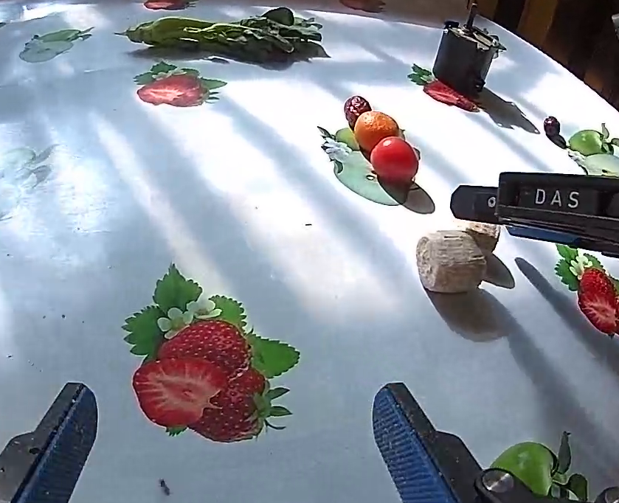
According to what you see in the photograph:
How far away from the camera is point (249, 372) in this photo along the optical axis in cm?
19.4

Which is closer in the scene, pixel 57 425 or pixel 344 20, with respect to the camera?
pixel 57 425

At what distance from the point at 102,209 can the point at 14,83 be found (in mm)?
218

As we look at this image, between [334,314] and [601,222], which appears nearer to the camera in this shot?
[601,222]

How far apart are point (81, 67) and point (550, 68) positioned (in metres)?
0.53

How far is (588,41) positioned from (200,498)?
159.0 centimetres

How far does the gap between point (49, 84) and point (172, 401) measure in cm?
31.7

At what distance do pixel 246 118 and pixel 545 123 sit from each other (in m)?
0.30

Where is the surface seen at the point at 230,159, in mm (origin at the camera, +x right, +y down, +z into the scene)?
(-51, -60, 290)

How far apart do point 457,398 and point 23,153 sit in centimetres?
31.2

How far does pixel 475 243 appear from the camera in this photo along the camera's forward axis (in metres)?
0.23

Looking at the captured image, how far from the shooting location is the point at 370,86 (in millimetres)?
398

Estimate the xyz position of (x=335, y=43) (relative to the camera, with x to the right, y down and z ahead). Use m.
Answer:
(0.034, -0.227, 0.460)

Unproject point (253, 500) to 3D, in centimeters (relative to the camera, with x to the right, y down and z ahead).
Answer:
(-1.9, 9.6, 15.6)

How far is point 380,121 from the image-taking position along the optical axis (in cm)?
30.7

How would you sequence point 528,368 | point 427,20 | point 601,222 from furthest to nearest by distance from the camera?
point 427,20, point 528,368, point 601,222

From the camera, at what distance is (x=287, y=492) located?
0.16 metres

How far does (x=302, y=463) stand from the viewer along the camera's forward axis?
170 millimetres

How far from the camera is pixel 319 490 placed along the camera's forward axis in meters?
0.16

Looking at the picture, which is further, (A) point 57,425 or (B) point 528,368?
(B) point 528,368

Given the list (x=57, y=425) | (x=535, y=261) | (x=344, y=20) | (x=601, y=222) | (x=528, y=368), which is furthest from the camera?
(x=344, y=20)

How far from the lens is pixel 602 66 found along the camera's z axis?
1.24 metres

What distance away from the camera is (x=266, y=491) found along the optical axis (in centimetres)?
16.0
